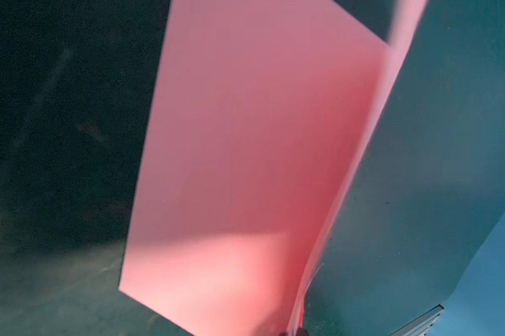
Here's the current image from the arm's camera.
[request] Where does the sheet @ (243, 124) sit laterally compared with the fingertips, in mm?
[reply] 16 mm to the left.
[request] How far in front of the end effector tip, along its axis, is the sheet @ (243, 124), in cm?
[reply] 2.9 cm.
